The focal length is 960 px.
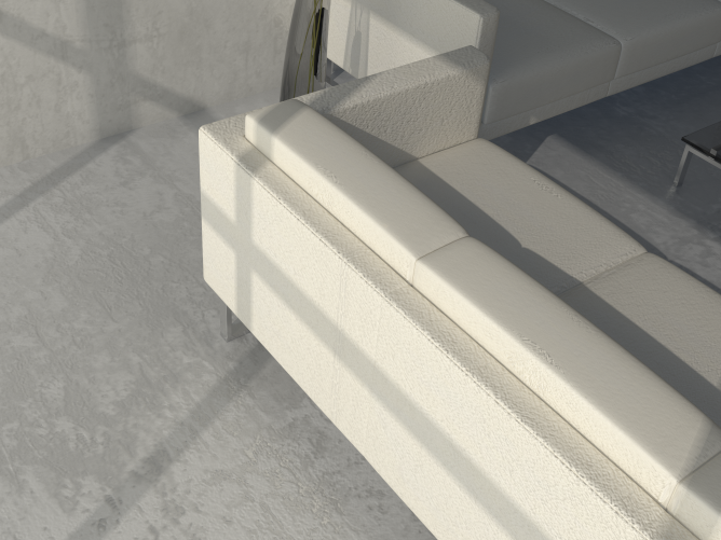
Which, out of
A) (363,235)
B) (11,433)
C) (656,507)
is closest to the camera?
(656,507)

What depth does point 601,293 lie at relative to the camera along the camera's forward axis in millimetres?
2049

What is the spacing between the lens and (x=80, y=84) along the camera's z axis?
2.90 m

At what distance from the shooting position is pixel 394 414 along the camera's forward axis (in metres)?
1.77

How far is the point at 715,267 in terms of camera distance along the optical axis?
9.08 feet

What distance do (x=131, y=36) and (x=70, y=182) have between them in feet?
1.61

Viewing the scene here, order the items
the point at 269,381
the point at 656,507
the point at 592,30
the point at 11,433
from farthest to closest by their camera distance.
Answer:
the point at 592,30
the point at 269,381
the point at 11,433
the point at 656,507

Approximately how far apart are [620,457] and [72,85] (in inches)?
83.1

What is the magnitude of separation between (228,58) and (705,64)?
190 cm

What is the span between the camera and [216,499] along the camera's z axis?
202 centimetres

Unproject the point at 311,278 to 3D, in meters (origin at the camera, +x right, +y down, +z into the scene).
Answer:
(-0.10, 0.02, 1.86)

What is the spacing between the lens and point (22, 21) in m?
2.67

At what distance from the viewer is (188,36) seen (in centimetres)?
304

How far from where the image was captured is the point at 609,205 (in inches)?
117

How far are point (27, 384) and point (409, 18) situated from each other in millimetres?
1498

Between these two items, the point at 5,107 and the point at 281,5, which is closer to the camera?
the point at 5,107

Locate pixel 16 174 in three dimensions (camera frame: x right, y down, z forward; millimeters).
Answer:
(-1042, -291, 2871)

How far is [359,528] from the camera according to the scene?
200cm

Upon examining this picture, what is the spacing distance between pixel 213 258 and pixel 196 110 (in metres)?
1.15

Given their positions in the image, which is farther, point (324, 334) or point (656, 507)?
point (324, 334)

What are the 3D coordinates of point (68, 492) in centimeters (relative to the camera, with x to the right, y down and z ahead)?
(-61, 47, 201)

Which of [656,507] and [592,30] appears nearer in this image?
[656,507]

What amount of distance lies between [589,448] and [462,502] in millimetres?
329
